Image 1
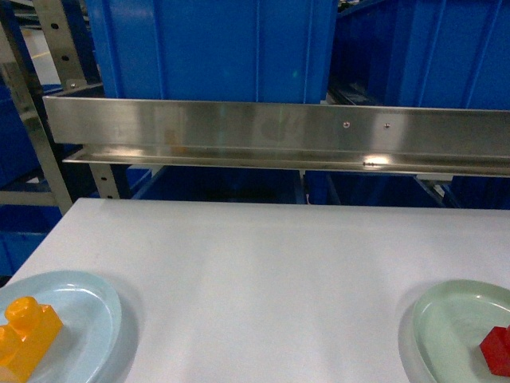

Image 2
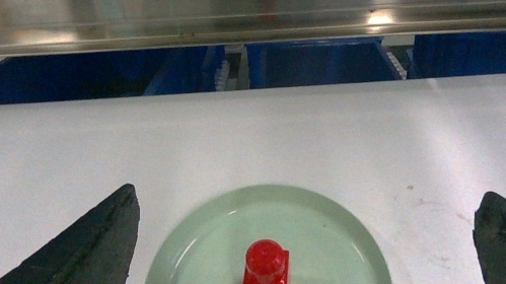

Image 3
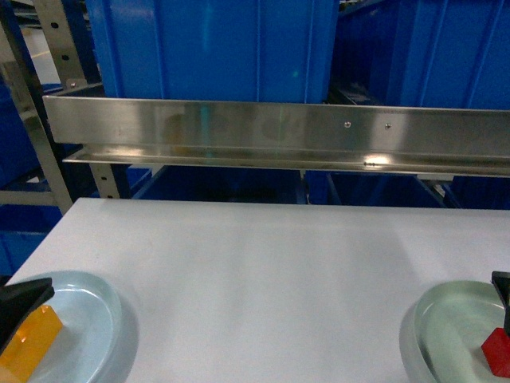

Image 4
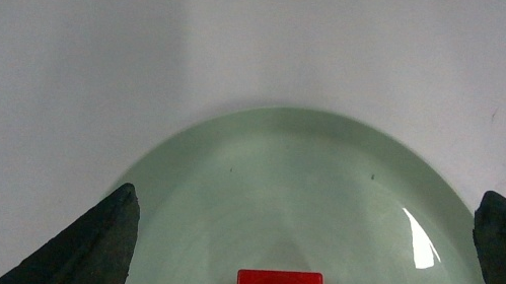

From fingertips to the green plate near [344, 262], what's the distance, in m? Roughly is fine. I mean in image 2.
0.25 meters
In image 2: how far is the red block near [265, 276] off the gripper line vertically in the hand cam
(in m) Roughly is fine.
Down by 0.16 meters
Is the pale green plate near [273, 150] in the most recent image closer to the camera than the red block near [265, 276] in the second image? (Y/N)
Y
